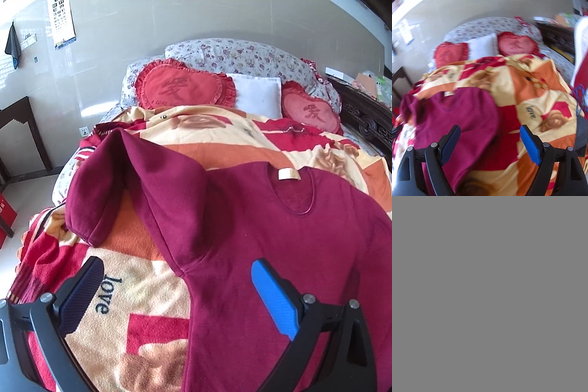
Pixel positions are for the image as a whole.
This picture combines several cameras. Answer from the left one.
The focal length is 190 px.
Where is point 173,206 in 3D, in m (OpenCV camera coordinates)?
(-0.030, 0.014, 0.239)

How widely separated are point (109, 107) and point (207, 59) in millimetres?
789

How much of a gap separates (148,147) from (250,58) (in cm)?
88.9

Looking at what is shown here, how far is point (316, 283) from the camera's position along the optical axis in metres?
0.203

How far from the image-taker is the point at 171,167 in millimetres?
254

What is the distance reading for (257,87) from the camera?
72.9cm

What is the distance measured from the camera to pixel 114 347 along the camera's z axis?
14.3cm

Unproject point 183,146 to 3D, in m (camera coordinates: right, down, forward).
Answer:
(-0.026, -0.103, 0.373)

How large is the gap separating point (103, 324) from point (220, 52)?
1082 mm

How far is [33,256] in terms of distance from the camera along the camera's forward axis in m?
0.196

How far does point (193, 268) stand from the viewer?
21.6cm

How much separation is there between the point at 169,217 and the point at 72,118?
4.737 feet

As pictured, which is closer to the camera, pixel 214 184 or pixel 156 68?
pixel 214 184

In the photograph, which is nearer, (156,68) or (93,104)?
(156,68)

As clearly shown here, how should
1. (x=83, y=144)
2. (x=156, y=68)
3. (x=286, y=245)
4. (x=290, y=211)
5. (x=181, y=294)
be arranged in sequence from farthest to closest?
(x=156, y=68) > (x=83, y=144) > (x=290, y=211) > (x=286, y=245) > (x=181, y=294)

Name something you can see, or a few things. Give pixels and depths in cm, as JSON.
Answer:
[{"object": "patterned blanket", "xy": [136, 290], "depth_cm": 20.0}, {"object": "white pillow", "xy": [257, 90], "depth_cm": 72.7}]

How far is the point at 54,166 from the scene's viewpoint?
1.384 m

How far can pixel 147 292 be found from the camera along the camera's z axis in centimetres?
20.0
